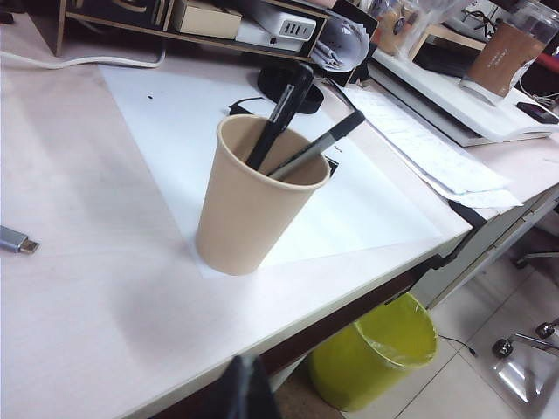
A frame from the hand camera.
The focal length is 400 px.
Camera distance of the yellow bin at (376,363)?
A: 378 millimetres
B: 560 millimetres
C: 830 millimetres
C: 830 millimetres
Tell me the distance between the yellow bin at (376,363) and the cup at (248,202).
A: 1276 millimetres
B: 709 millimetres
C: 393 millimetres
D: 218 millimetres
B: 709 millimetres
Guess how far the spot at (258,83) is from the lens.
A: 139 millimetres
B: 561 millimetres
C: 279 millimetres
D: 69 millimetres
B: 561 millimetres
